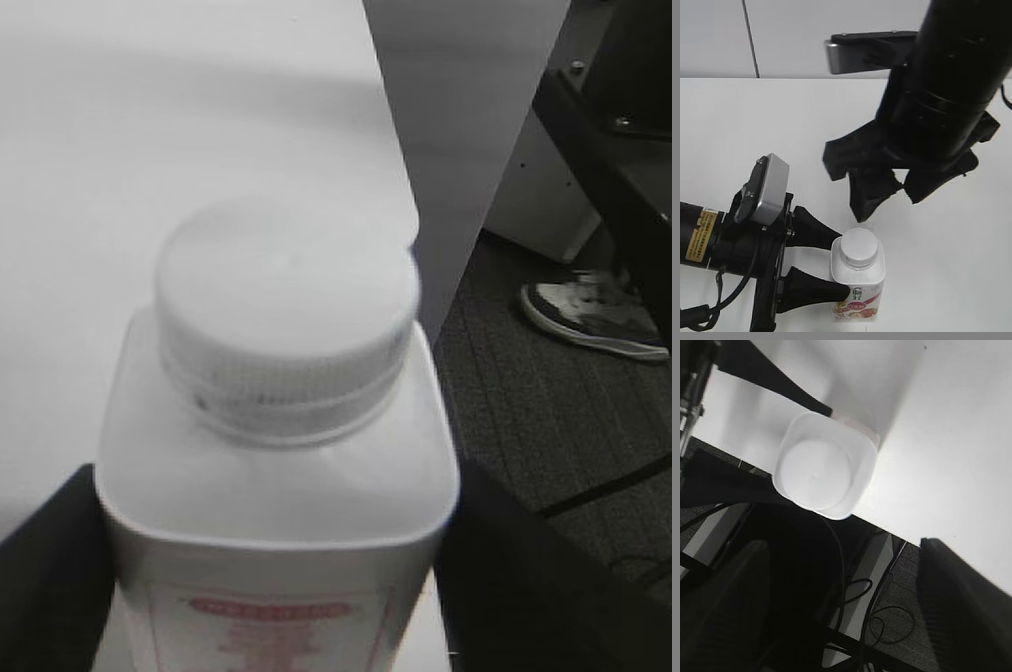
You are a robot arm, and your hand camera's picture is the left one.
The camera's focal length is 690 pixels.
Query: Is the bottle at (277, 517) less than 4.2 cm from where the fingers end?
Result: Yes
